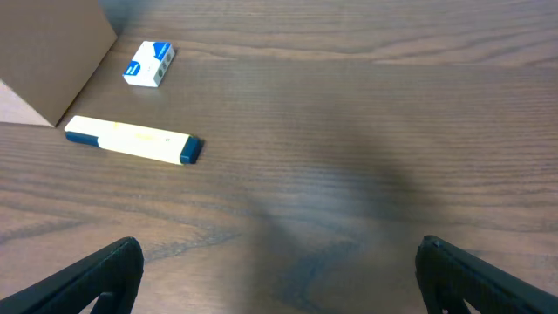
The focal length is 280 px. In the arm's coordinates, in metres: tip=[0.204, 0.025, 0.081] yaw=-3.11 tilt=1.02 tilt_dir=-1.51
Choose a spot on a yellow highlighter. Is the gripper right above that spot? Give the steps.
Yellow highlighter: pixel (131, 139)
Where the gripper would land: (284, 298)
Offset right in the picture ≈ -0.122 m
Offset up in the picture ≈ 0.114 m
Picture right, in the arm's axes = (cos(yaw), sin(yaw)) = (cos(-3.11), sin(-3.11)) = (-1.000, -0.032)
Picture up, in the arm's axes = (-sin(yaw), cos(yaw)) = (0.032, -1.000)
Move = offset right × picture right + offset up × picture up = -0.122 × (-1.000, -0.032) + 0.114 × (0.032, -1.000) = (0.126, -0.110) m
Target = tip + move = (0.204, 0.025) + (0.126, -0.110) = (0.330, -0.085) m
Length of the move = √(0.126² + (-0.110)²) = 0.167 m
Lined up (within 0.02 m)? 0.167 ≥ 0.02, so no
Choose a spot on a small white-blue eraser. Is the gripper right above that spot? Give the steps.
Small white-blue eraser: pixel (150, 64)
Where the gripper would land: (284, 298)
Offset right in the picture ≈ -0.130 m
Offset up in the picture ≈ 0.202 m
Picture right, in the arm's axes = (cos(yaw), sin(yaw)) = (cos(-3.11), sin(-3.11)) = (-1.000, -0.032)
Picture up, in the arm's axes = (-sin(yaw), cos(yaw)) = (0.032, -1.000)
Move = offset right × picture right + offset up × picture up = -0.130 × (-1.000, -0.032) + 0.202 × (0.032, -1.000) = (0.136, -0.198) m
Target = tip + move = (0.204, 0.025) + (0.136, -0.198) = (0.340, -0.173) m
Length of the move = √(0.136² + (-0.198)²) = 0.240 m
Lined up (within 0.02 m)? 0.240 ≥ 0.02, so no
